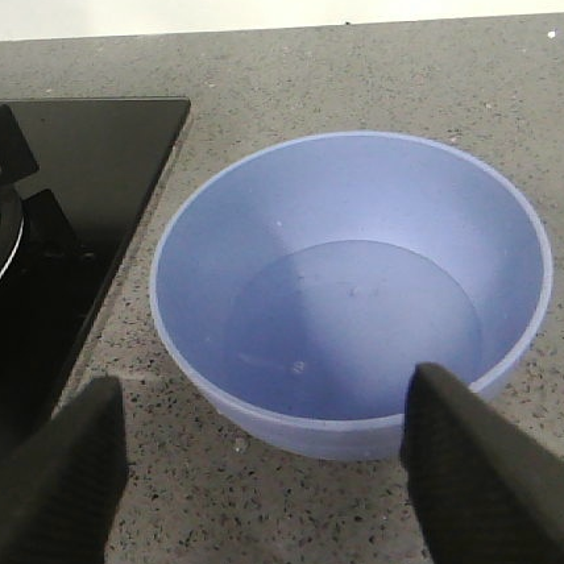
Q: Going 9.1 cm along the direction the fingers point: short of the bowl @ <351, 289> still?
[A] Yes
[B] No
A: [A]
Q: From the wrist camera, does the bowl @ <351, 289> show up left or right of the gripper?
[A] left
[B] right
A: [B]
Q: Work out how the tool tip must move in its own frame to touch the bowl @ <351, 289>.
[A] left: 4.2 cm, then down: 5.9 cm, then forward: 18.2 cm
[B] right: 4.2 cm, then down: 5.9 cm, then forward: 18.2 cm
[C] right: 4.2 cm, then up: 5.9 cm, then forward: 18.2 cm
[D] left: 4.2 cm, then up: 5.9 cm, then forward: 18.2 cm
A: [B]
